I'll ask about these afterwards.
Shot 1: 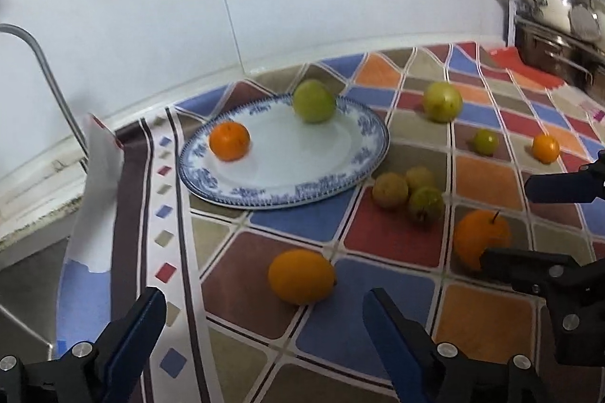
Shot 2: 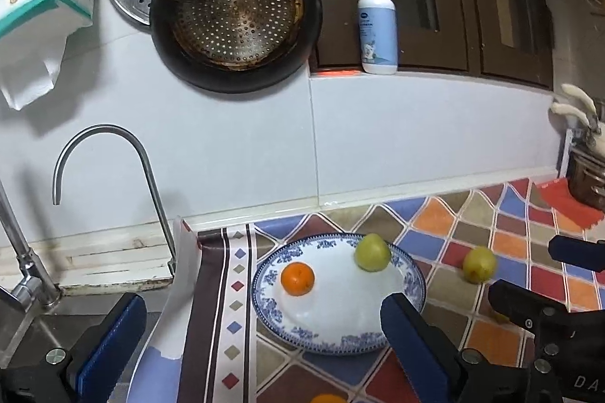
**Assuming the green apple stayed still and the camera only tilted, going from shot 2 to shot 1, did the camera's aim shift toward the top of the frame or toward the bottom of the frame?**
toward the bottom of the frame

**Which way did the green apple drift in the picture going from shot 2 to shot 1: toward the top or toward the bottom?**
toward the top

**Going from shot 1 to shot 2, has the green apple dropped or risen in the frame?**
dropped

